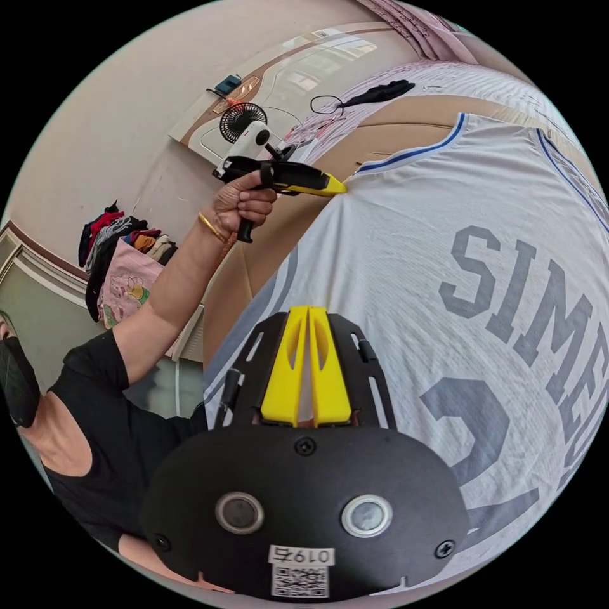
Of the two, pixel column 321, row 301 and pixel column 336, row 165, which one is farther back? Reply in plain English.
Looks like pixel column 336, row 165.

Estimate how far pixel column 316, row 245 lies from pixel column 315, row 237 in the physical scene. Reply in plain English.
0.03 m or so.

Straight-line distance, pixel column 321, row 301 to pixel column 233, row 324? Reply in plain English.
Straight line: 0.36 m.

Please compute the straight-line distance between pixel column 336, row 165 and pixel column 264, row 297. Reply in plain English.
~0.50 m

